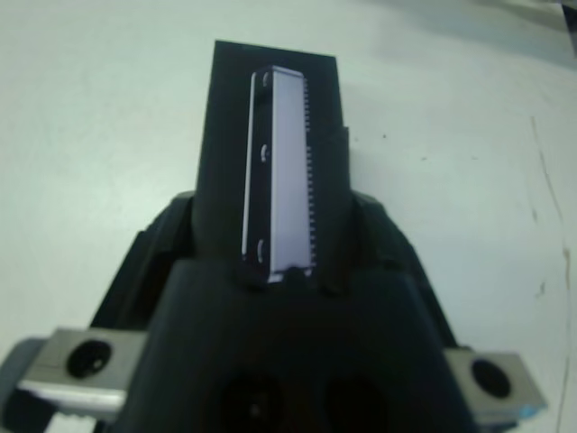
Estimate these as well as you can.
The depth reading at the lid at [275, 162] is 9.5cm.
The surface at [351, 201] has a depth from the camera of 9.5cm.
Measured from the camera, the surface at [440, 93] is 20.3cm away.
